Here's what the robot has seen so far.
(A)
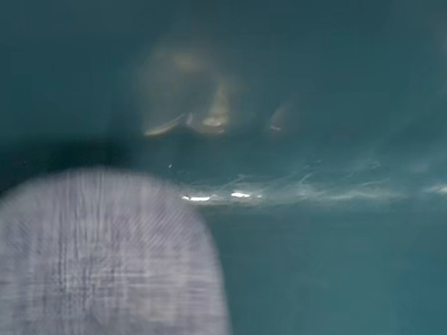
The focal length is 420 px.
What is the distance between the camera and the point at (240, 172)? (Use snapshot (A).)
The camera is 130 millimeters from the point at (240, 172).
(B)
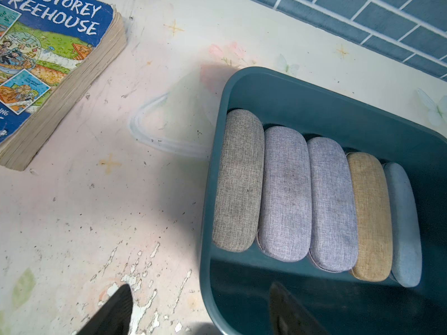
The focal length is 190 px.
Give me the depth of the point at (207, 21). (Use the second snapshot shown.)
Maybe 313 millimeters.
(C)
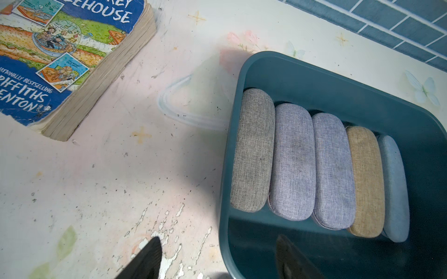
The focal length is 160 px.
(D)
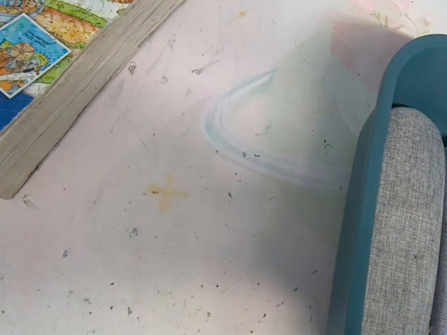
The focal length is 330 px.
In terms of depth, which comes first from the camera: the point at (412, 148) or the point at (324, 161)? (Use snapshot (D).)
The point at (412, 148).
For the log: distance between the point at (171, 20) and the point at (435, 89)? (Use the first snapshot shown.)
The distance is about 65 millimeters.
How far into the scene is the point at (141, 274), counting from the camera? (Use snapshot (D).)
I'd say 207 millimeters.
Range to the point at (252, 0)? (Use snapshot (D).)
It's about 273 millimeters away.
